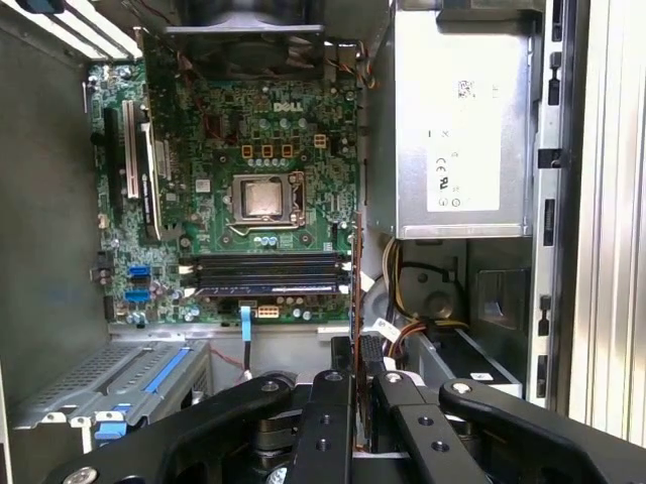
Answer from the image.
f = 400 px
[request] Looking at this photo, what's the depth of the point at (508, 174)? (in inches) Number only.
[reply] 9.2
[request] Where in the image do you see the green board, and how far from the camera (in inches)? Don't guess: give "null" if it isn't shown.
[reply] (203, 216), 14.8 inches
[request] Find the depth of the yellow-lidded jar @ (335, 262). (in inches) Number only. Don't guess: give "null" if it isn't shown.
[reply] null
